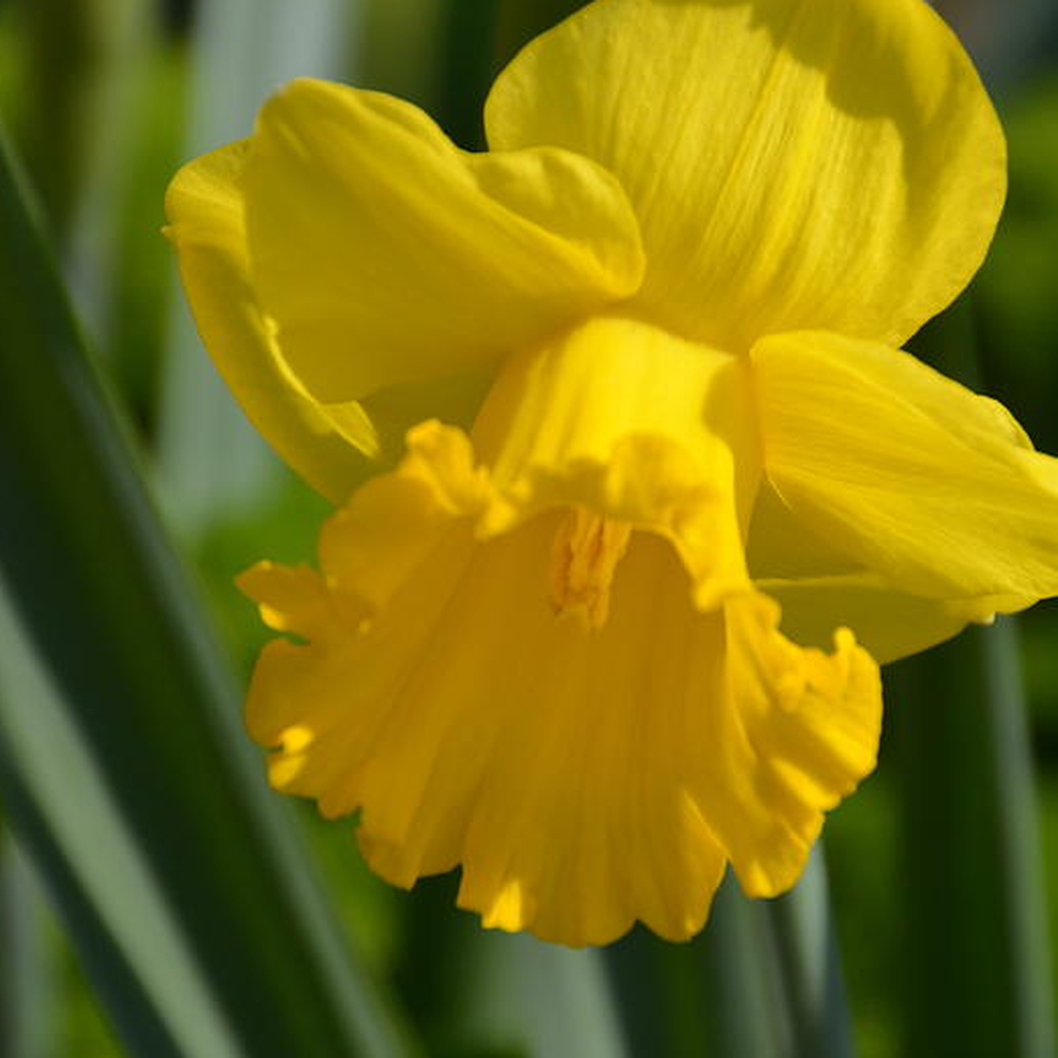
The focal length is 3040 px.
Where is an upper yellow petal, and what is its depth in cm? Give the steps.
Location: (774, 139)
Endpoints: (531, 45), (989, 228)
Apparent size = sqrt((989 - 531)^2 + (228 - 45)^2) = 493 px
Real size ≈ 3.9 cm
Depth = focal length * real size / apparent size = 3040 * 3.9 / 493 = 24.0 cm
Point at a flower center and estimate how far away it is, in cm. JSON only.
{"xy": [585, 565], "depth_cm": 25.0}
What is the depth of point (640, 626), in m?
0.257
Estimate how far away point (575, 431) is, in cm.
24.1
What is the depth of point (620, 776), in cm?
25.0
